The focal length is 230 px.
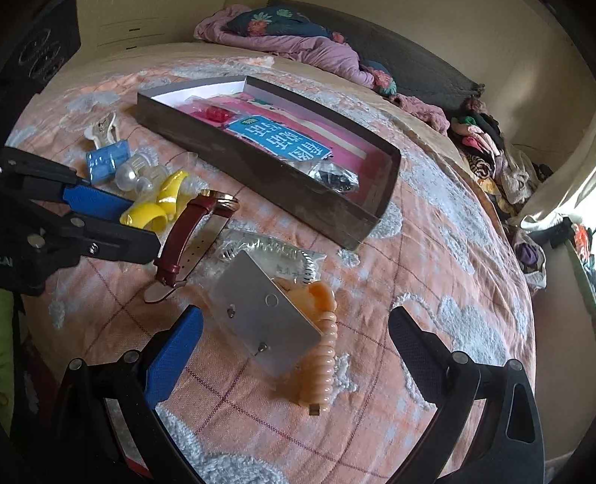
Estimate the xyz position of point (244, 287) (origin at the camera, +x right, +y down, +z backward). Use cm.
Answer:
(-2.9, 2.4, -12.0)

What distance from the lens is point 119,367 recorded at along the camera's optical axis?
0.176 feet

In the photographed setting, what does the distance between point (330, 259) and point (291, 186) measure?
64 millimetres

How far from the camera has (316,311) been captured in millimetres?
134

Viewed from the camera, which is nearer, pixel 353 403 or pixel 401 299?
pixel 353 403

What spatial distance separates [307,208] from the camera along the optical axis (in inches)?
7.09

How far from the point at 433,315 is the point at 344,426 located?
0.410ft

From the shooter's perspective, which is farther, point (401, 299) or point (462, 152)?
point (462, 152)

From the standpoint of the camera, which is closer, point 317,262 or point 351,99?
point 317,262

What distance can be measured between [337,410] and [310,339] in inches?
2.00

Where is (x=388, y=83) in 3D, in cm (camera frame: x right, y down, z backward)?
(59.3, -104.1, -115.9)

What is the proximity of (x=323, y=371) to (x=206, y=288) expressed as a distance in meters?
0.085

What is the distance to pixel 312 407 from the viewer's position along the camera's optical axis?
92 mm

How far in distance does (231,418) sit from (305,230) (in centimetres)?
14.6

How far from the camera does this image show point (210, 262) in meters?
0.147

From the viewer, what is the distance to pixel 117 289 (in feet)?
0.355

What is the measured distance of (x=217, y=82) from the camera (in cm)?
29.1

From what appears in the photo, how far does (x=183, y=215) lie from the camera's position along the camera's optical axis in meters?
0.129

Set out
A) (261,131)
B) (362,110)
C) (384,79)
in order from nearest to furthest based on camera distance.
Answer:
1. (261,131)
2. (362,110)
3. (384,79)

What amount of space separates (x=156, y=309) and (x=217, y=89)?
0.350 metres

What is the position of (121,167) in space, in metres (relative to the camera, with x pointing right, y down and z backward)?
(-0.137, -0.059, -0.134)

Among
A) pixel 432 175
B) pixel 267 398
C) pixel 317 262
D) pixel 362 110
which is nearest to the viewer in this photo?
pixel 267 398

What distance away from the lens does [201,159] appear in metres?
0.197
